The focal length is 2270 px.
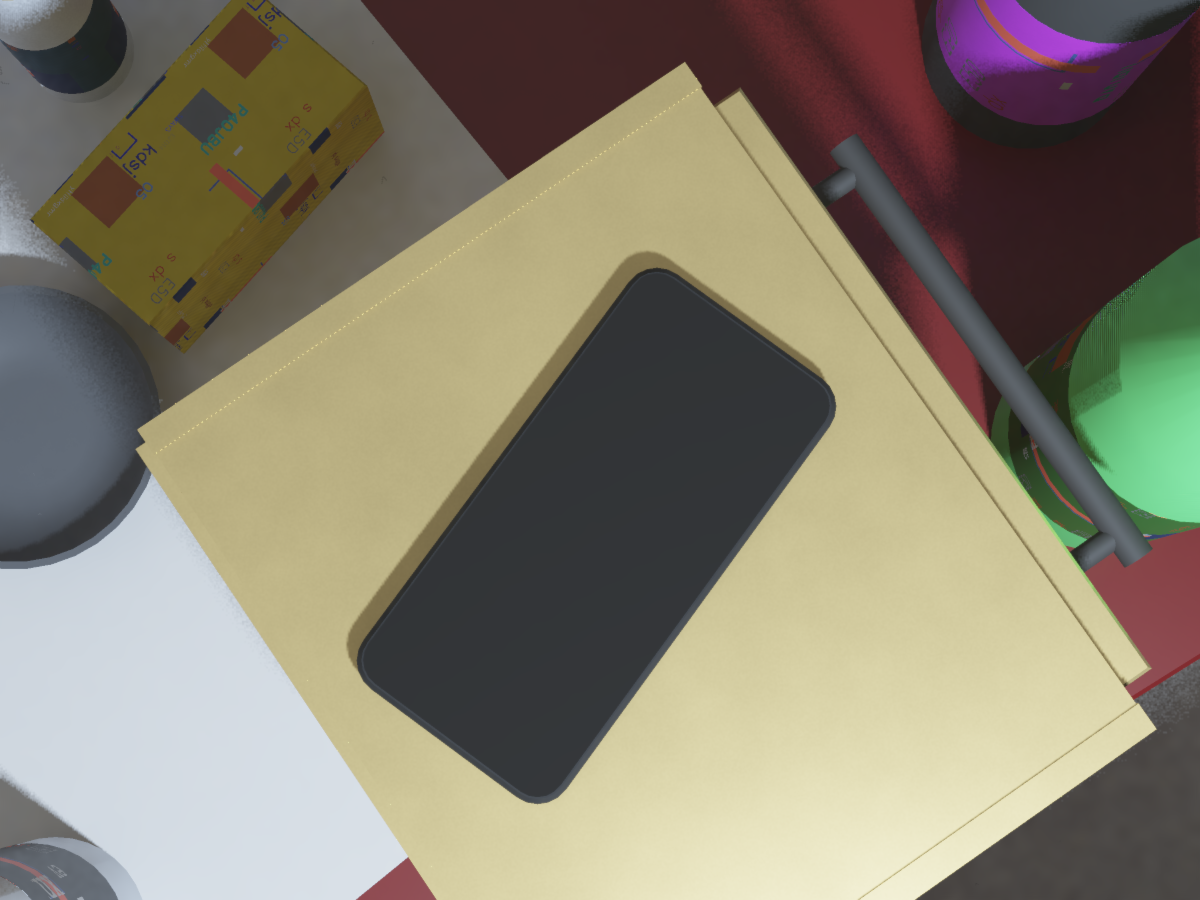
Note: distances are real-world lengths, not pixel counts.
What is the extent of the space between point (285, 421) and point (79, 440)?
0.311 m

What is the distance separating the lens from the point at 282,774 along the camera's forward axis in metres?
0.925

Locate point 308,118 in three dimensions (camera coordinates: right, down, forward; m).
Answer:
(-0.113, -0.128, 0.878)

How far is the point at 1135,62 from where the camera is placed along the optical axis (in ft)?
2.743

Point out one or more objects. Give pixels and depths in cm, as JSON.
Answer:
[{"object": "box", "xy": [213, 169], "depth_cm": 87.6}]

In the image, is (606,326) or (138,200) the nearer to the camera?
(606,326)

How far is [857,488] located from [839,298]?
0.181 feet

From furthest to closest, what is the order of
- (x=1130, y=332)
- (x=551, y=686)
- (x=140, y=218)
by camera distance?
(x=140, y=218), (x=1130, y=332), (x=551, y=686)

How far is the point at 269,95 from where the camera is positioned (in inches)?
34.60

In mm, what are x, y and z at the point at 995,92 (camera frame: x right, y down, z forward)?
(156, -141, 893)

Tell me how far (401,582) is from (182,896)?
1.079 feet

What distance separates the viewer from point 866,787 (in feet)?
2.099

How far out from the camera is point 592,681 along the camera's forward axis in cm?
63.4

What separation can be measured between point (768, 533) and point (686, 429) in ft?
0.125

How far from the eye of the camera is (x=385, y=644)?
2.085 feet

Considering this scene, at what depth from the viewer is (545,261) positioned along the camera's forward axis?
656 millimetres

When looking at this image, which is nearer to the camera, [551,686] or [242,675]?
[551,686]

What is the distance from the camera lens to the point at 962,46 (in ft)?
2.904
